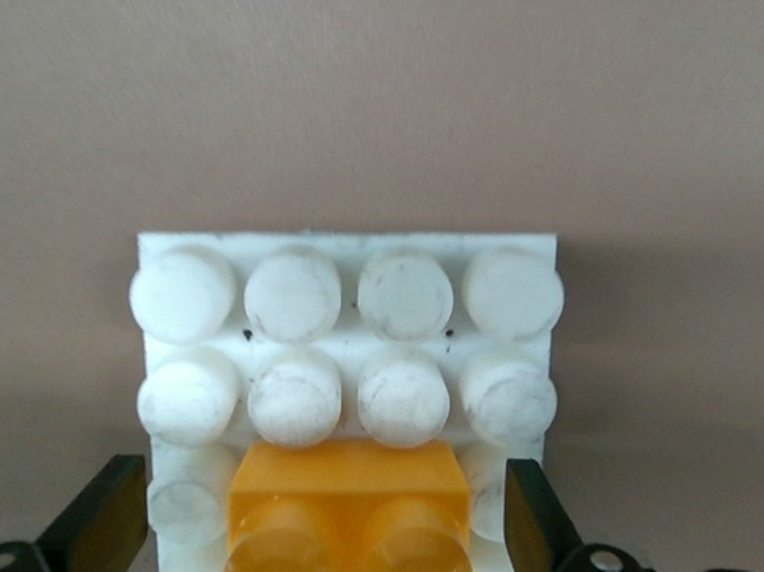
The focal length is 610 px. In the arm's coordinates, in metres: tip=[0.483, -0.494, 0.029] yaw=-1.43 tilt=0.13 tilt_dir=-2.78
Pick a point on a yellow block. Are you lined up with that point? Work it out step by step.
Yellow block: pixel (349, 527)
Where the gripper would land: (328, 472)
Offset right in the image ≈ 0.005 m
Offset up in the image ≈ -0.009 m
Image right, in the arm's axes = (cos(yaw), sin(yaw)) = (cos(-1.43), sin(-1.43)) = (0.140, -0.990)
Image up, in the arm's axes = (-sin(yaw), cos(yaw)) = (0.990, 0.140)
Move = offset right · image right + offset up · image up = 0.005 · (0.140, -0.990) + (-0.009) · (0.990, 0.140) = (-0.008, -0.006) m
Target = tip + move = (0.483, -0.494) + (-0.008, -0.006) = (0.475, -0.500) m
Length of the move = √((-0.008)² + (-0.006)²) = 0.010 m
Lined up (within 0.02 m)? 0.010 < 0.02, so yes
